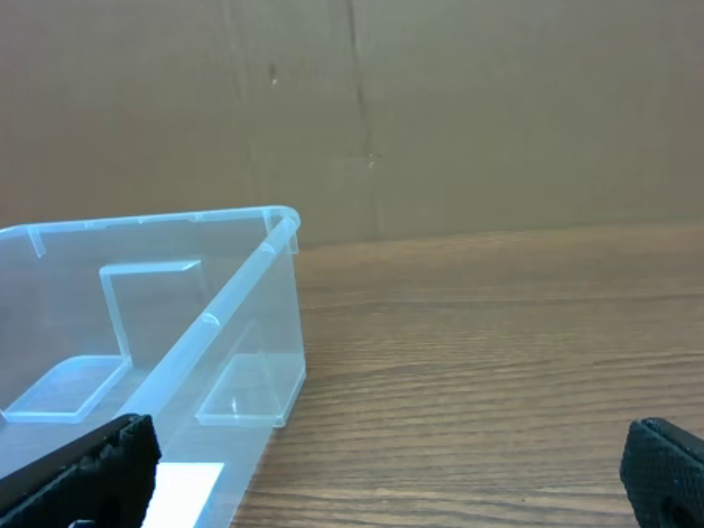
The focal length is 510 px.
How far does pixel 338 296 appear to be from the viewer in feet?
1.737

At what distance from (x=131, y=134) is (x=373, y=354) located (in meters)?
0.436

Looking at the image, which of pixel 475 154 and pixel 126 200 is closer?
pixel 475 154

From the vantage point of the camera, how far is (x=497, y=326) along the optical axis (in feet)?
1.429

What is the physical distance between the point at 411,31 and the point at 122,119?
14.54 inches

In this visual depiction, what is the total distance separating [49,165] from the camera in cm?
68.8

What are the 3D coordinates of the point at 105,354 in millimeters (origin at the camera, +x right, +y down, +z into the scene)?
(-223, 82, 477)

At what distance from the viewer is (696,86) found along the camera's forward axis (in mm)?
512

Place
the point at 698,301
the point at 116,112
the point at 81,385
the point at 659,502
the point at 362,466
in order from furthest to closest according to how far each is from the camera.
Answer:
the point at 116,112, the point at 81,385, the point at 698,301, the point at 362,466, the point at 659,502

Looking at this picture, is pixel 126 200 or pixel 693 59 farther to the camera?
pixel 126 200

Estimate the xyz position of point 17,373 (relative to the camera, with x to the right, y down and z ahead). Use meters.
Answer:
(-0.276, 0.090, 0.440)

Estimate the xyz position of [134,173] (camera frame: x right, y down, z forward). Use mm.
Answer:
(-279, -117, 673)

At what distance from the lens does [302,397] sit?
0.396 meters

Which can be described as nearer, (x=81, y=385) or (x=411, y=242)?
(x=81, y=385)

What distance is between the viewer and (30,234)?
1.438 ft

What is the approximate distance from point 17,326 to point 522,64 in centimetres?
54.5

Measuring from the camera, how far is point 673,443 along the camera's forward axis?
0.250ft

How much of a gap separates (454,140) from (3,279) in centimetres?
45.9

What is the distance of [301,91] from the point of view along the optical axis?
0.589m

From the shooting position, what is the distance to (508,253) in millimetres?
554

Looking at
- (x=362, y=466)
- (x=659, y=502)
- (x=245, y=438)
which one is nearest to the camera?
(x=659, y=502)

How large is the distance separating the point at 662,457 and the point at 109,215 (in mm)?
738

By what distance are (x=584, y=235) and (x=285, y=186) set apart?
1.201 feet
